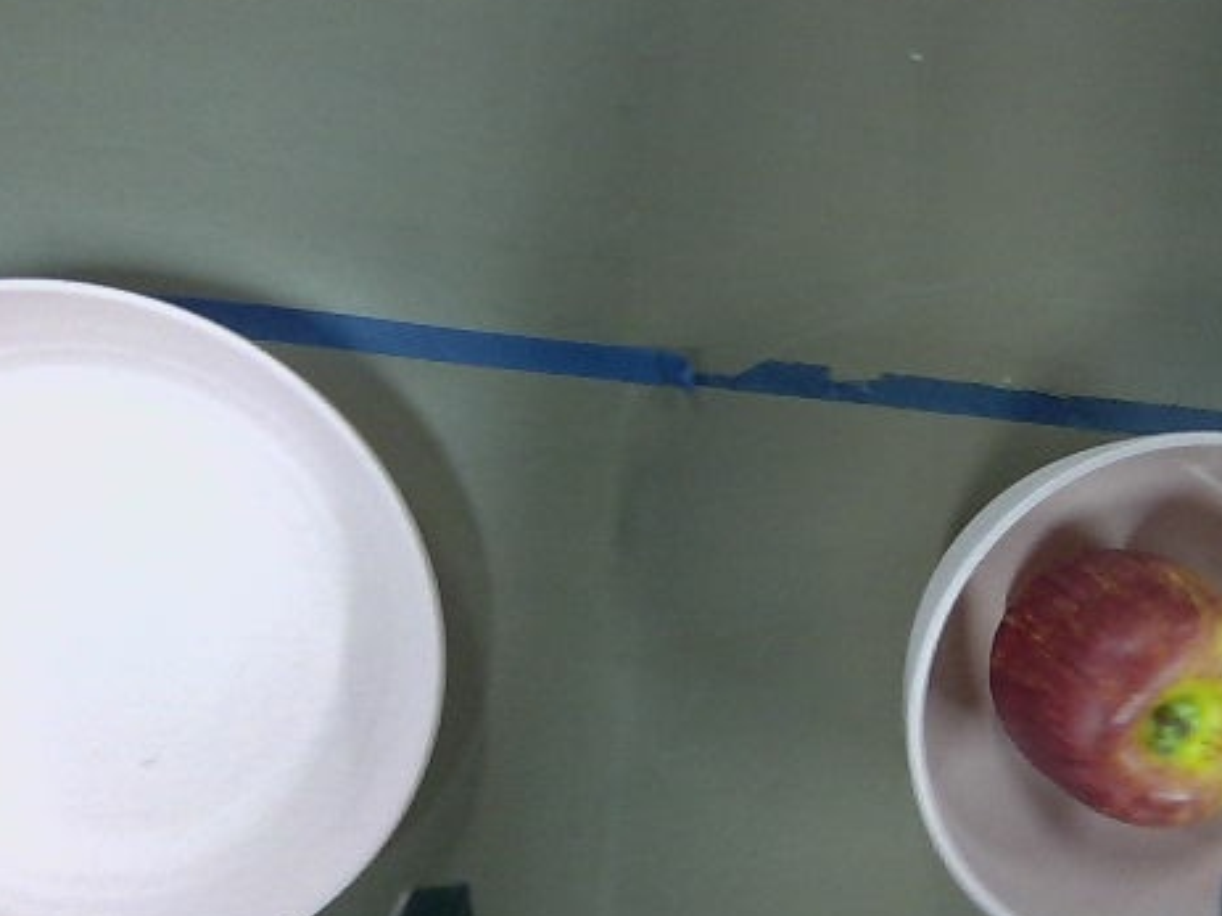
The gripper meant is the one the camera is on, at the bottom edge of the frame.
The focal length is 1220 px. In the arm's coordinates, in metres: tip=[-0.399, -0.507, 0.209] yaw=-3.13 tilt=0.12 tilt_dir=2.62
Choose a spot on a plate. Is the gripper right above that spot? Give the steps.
Plate: pixel (170, 624)
Where the gripper would land: (710, 546)
Offset right in the picture ~ -0.156 m
Offset up in the picture ~ -0.018 m
Picture right, in the arm's axes = (cos(yaw), sin(yaw)) = (cos(-3.13), sin(-3.13)) = (-1.000, -0.012)
Picture up, in the arm's axes = (-sin(yaw), cos(yaw)) = (0.012, -1.000)
Move = offset right * picture right + offset up * picture up = -0.156 * (-1.000, -0.012) + (-0.018) * (0.012, -1.000) = (0.156, 0.020) m
Goal = tip + move = (-0.399, -0.507) + (0.156, 0.020) = (-0.243, -0.487) m
Distance to move = sqrt(0.156**2 + 0.020**2) = 0.157 m
Lined up (within 0.02 m)? 0.157 >= 0.02, so no
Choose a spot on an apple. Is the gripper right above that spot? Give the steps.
Apple: pixel (1133, 679)
Where the gripper would land: (710, 546)
Offset right in the picture ~ 0.109 m
Offset up in the picture ~ -0.027 m
Picture right, in the arm's axes = (cos(yaw), sin(yaw)) = (cos(-3.13), sin(-3.13)) = (-1.000, -0.012)
Picture up, in the arm's axes = (-sin(yaw), cos(yaw)) = (0.012, -1.000)
Move = offset right * picture right + offset up * picture up = 0.109 * (-1.000, -0.012) + (-0.027) * (0.012, -1.000) = (-0.109, 0.026) m
Goal = tip + move = (-0.399, -0.507) + (-0.109, 0.026) = (-0.508, -0.481) m
Distance to move = sqrt((-0.109)**2 + 0.026**2) = 0.112 m
Lined up (within 0.02 m)? 0.112 >= 0.02, so no
